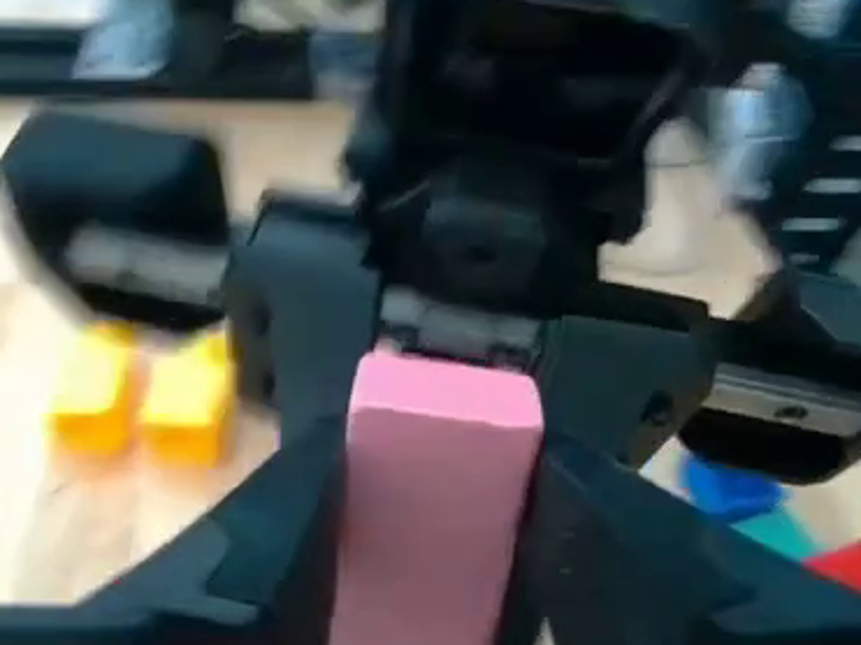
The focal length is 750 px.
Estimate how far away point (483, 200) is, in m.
0.142
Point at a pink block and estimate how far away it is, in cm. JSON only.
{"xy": [444, 418], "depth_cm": 9.4}
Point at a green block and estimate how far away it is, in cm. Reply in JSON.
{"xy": [776, 525], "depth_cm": 33.1}
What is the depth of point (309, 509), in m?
0.078
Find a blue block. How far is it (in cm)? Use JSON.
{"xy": [734, 495], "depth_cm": 33.0}
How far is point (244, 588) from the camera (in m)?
0.062
